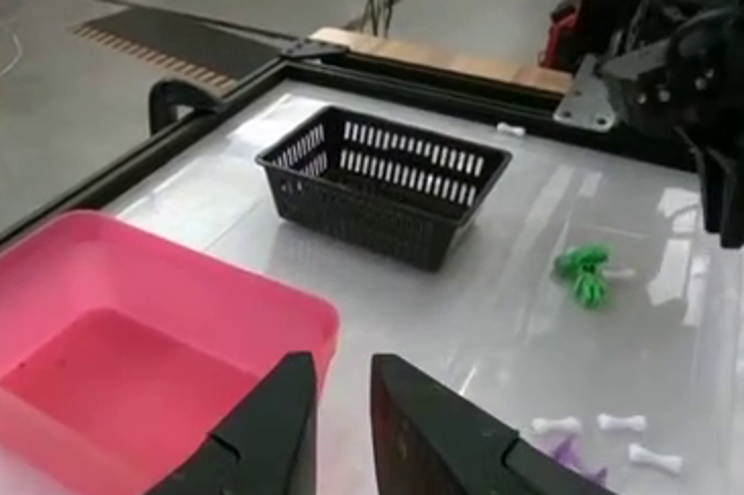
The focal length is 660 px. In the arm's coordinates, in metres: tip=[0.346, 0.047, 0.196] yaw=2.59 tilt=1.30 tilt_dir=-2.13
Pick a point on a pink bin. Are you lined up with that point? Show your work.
Pink bin: pixel (96, 345)
Spot straight below the gripper: below the picture
Error right in the picture ~ -0.117 m
Error up in the picture ~ 0.215 m
Picture right, in the arm's axes = (cos(yaw), sin(yaw)) = (cos(2.59), sin(2.59)) = (-0.852, 0.524)
Picture up, in the arm's axes = (-sin(yaw), cos(yaw)) = (-0.524, -0.852)
Move = error right * picture right + error up * picture up = -0.117 * (-0.852, 0.524) + 0.215 * (-0.524, -0.852) = (-0.013, -0.244) m
Goal = tip + move = (0.346, 0.047) + (-0.013, -0.244) = (0.333, -0.197) m
Length of the move = sqrt((-0.013)**2 + (-0.244)**2) = 0.244 m
Lined up (within 0.02 m)? 0.244 >= 0.02, so no
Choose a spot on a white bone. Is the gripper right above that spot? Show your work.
White bone: pixel (643, 457)
Spot straight below the gripper: below the picture
Error right in the picture ~ 0.176 m
Error up in the picture ~ 0.137 m
Picture right, in the arm's axes = (cos(yaw), sin(yaw)) = (cos(2.59), sin(2.59)) = (-0.852, 0.524)
Picture up, in the arm's axes = (-sin(yaw), cos(yaw)) = (-0.524, -0.852)
Move = error right * picture right + error up * picture up = 0.176 * (-0.852, 0.524) + 0.137 * (-0.524, -0.852) = (-0.222, -0.025) m
Goal = tip + move = (0.346, 0.047) + (-0.222, -0.025) = (0.124, 0.022) m
Length of the move = sqrt((-0.222)**2 + (-0.025)**2) = 0.223 m
Lined up (within 0.02 m)? 0.223 >= 0.02, so no
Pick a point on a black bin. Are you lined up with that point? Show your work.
Black bin: pixel (367, 202)
Spot straight below the gripper: below the picture
Error right in the picture ~ 0.048 m
Error up in the picture ~ 0.301 m
Picture right, in the arm's axes = (cos(yaw), sin(yaw)) = (cos(2.59), sin(2.59)) = (-0.852, 0.524)
Picture up, in the arm's axes = (-sin(yaw), cos(yaw)) = (-0.524, -0.852)
Move = error right * picture right + error up * picture up = 0.048 * (-0.852, 0.524) + 0.301 * (-0.524, -0.852) = (-0.199, -0.231) m
Goal = tip + move = (0.346, 0.047) + (-0.199, -0.231) = (0.147, -0.184) m
Length of the move = sqrt((-0.199)**2 + (-0.231)**2) = 0.305 m
Lined up (within 0.02 m)? 0.305 >= 0.02, so no
